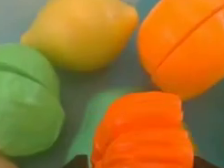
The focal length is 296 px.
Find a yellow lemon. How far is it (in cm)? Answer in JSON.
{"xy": [79, 27], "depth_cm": 14.6}
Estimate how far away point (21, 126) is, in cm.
13.6
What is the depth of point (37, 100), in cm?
13.5
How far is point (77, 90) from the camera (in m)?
0.18
